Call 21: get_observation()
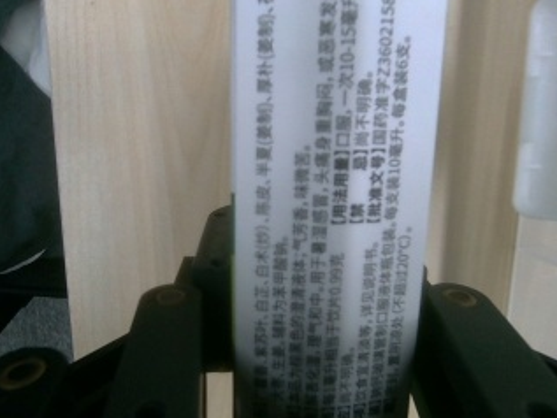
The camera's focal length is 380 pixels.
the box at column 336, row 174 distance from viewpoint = 0.060 m
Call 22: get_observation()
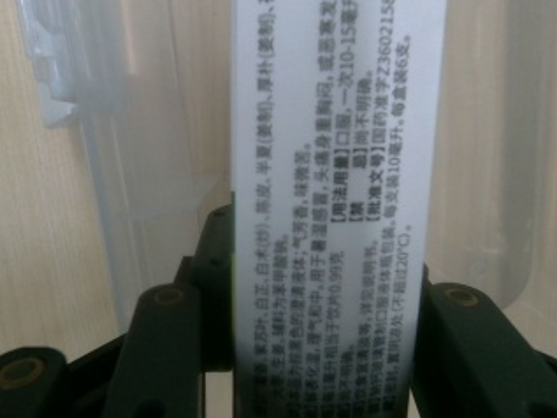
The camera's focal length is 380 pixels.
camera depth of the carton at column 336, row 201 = 0.062 m
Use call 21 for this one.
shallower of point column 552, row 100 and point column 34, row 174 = Point column 552, row 100
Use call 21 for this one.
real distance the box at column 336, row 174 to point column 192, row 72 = 0.130 m
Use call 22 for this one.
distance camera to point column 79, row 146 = 0.189 m
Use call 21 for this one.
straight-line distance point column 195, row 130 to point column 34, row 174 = 0.149 m
